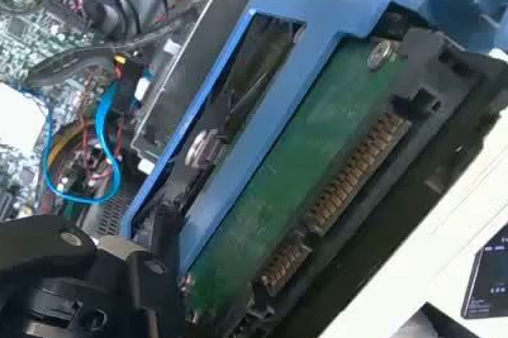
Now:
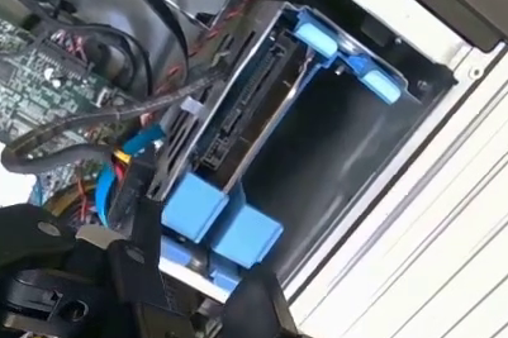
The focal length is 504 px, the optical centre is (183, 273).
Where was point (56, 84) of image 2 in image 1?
[61, 38]
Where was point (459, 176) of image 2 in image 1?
hidden
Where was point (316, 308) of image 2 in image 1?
hidden
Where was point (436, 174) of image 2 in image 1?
hidden
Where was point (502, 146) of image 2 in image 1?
hidden
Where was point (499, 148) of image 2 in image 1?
hidden
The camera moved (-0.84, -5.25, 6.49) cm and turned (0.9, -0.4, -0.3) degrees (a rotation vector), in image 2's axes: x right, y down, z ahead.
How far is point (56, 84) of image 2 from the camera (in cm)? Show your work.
Match in image 1: (61, 38)
Lens distortion: small
Without the rotation = (61, 38) rotated by (-0.9, 0.4, 0.3) degrees = (67, 47)
Parallax in y = 47 - 84 = -37 px
Pixels from centre = 47 - 273 = -226 px
Depth = (focal length * move down - pixels from centre * move ahead) / parallax = (504 * (-5.25) - (-226) * 6.49) / (-37) = (-2646 - (-1466.74)) / (-37) = -1179.26 / (-37) = 31.9 cm
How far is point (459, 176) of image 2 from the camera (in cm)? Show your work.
Match in image 1: hidden, so can't triangulate
Estimated depth ≈ 36.6 cm
